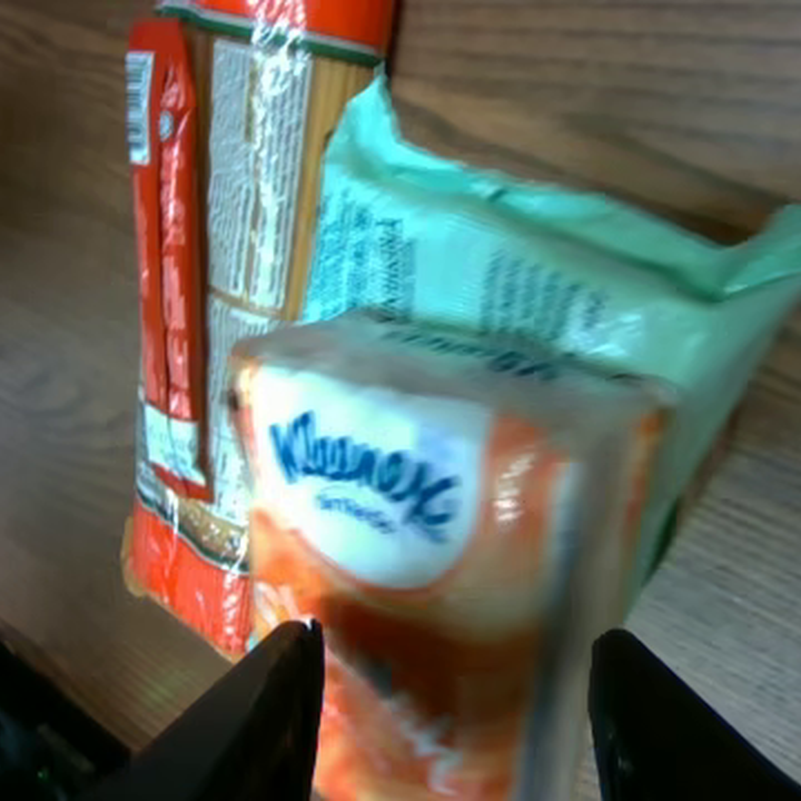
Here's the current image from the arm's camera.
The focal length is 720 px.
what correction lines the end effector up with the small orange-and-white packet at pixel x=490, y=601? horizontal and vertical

0.4 cm to the right / 1.5 cm up.

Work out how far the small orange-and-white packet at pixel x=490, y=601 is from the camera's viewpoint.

8.4 cm.

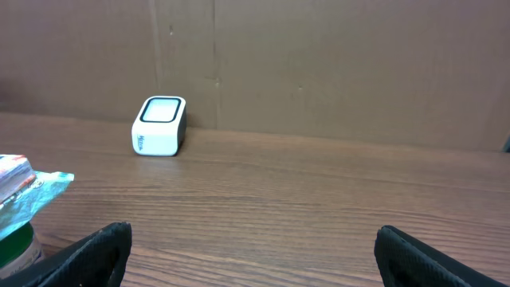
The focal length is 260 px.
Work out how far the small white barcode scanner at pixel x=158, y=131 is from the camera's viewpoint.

49.3 cm.

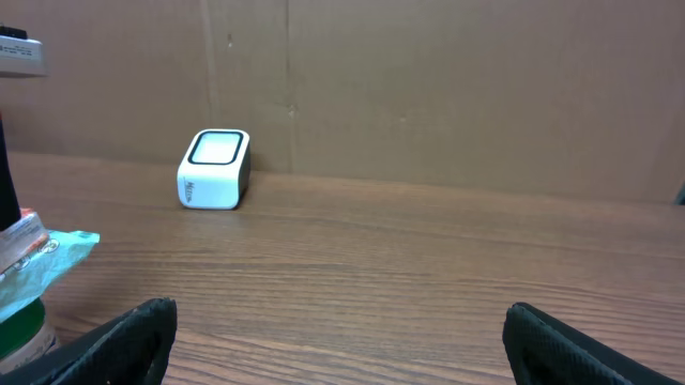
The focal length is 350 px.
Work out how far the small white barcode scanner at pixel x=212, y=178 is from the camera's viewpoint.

49.2 cm.

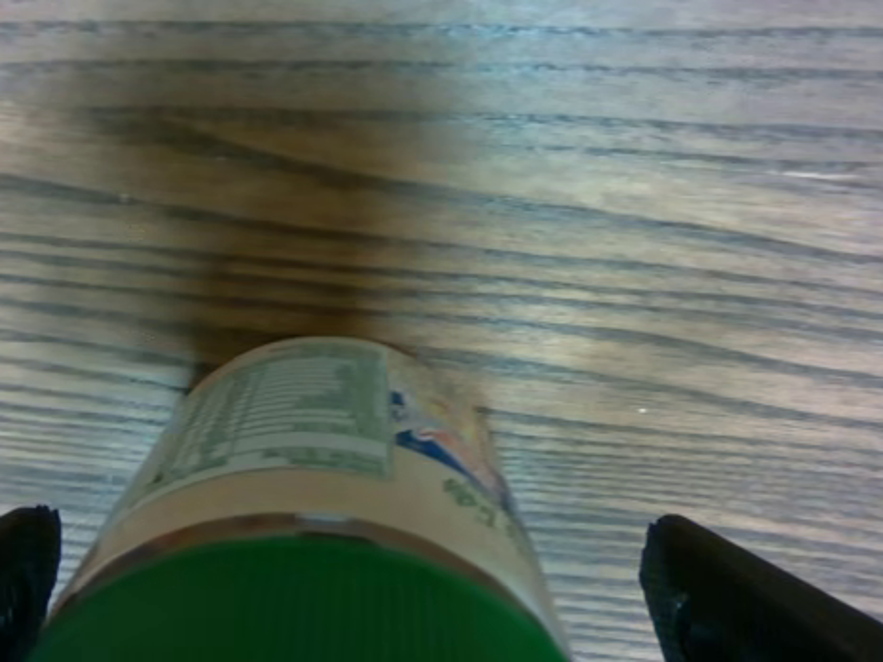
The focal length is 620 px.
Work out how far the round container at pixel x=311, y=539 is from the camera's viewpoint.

6.3 cm.

